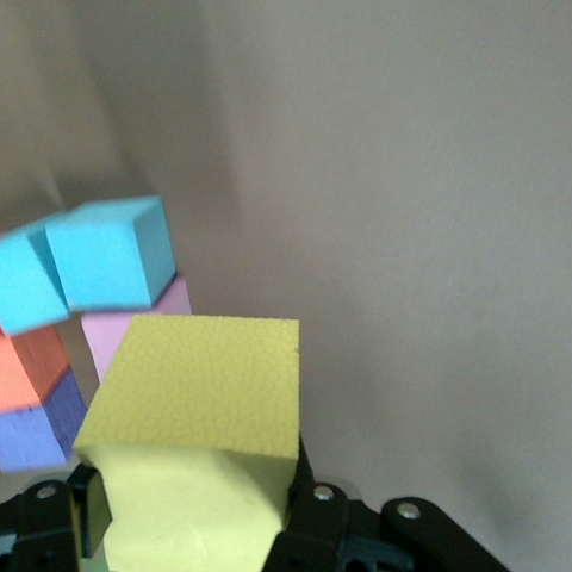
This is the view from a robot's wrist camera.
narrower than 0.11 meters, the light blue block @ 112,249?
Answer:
yes
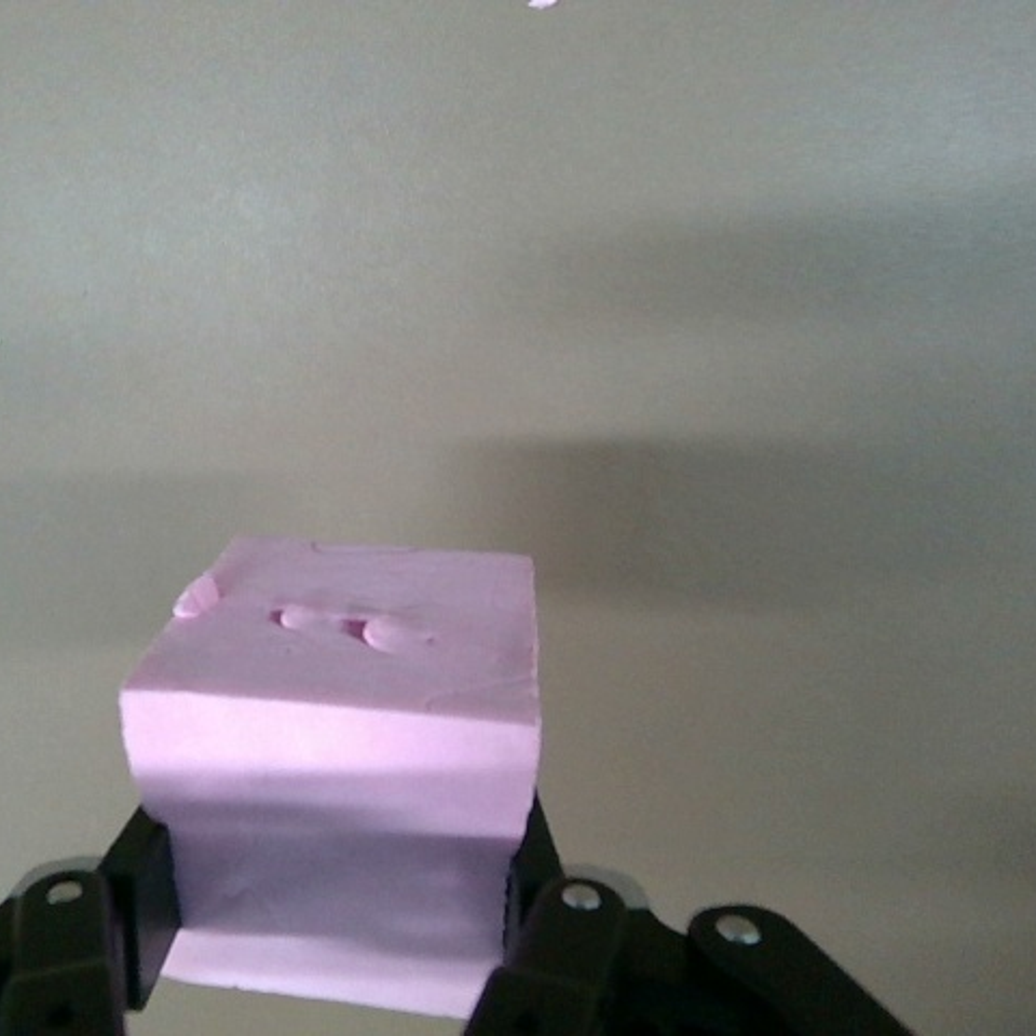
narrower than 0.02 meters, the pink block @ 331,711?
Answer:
no
